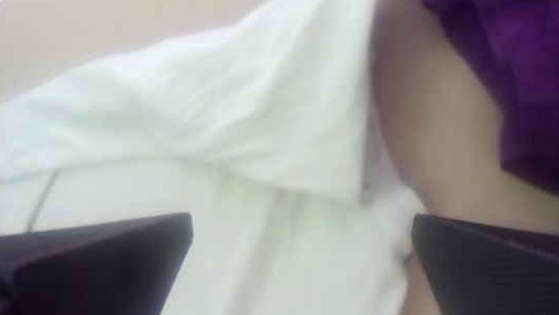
real distance pixel <391, 236> to pixel <327, 1> ... 12.8cm
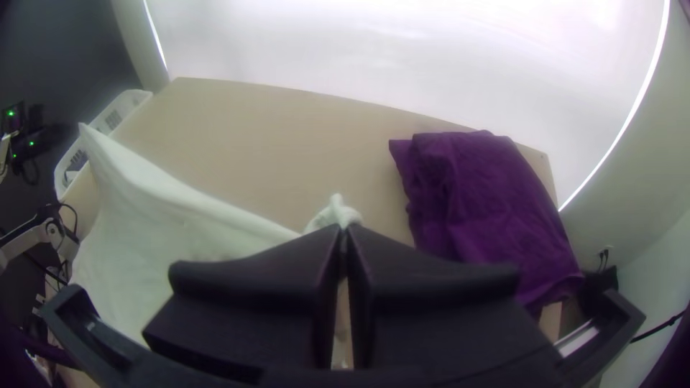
real distance pixel <193, 175> to pixel <286, 21> ... 46.8cm
